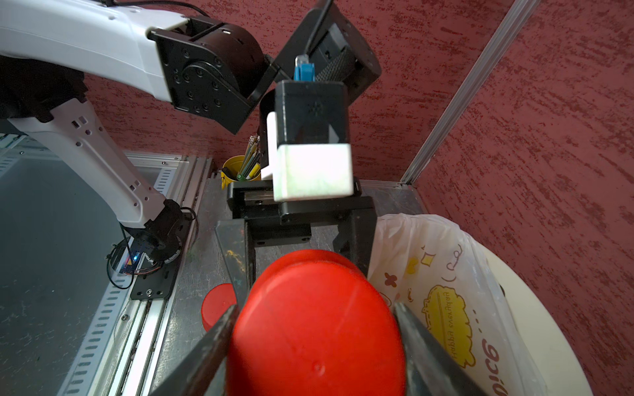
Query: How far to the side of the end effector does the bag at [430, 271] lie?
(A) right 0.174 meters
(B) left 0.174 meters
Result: (A)
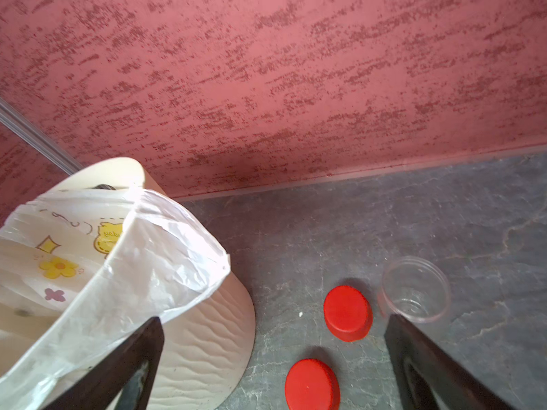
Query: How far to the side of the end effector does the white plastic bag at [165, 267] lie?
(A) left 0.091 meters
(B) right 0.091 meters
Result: (A)
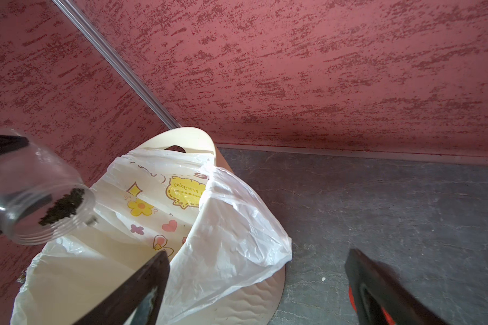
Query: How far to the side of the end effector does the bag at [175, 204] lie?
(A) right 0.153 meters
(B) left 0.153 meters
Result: (B)
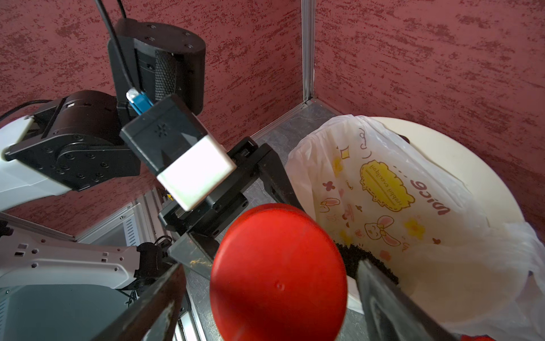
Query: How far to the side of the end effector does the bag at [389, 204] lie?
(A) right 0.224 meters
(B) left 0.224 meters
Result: (A)
